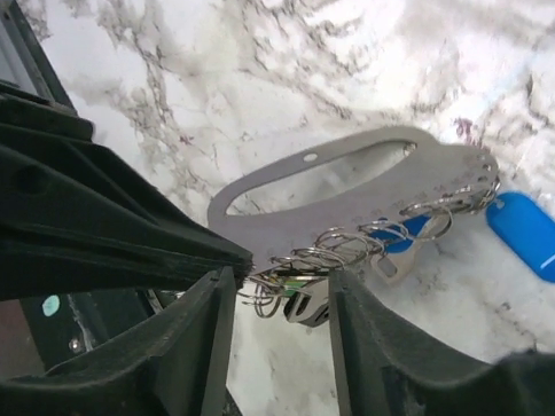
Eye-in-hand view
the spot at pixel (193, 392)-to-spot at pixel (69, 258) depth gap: 0.04 metres
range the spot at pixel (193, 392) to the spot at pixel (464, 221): 0.17 metres
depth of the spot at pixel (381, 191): 0.20 metres
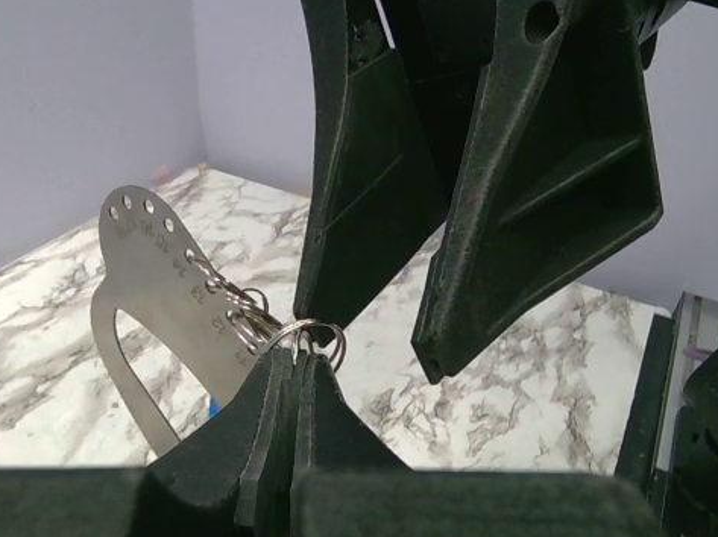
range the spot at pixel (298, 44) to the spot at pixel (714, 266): 0.60 metres
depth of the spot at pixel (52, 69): 0.70 metres
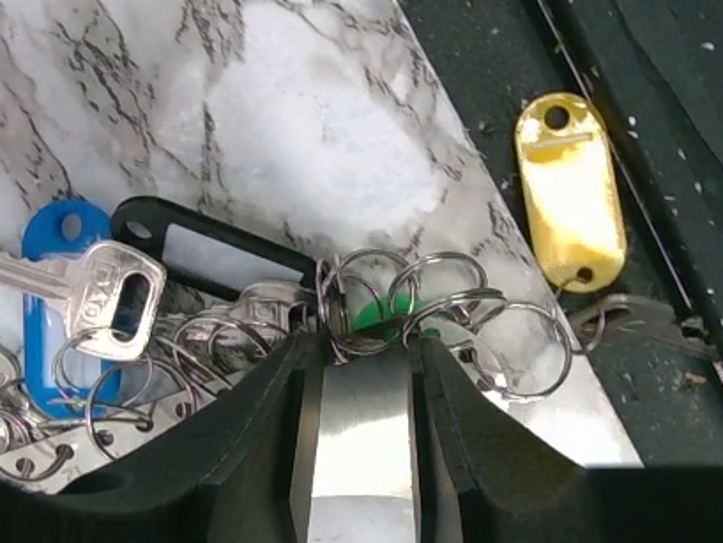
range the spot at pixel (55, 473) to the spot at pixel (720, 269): 0.17 metres
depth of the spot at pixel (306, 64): 0.15 metres
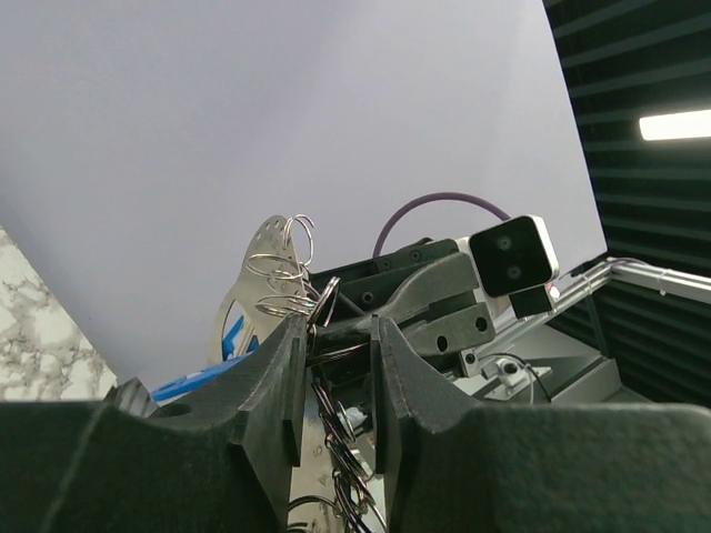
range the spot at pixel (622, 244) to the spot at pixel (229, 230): 2.66 metres
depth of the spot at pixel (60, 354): 0.57 metres
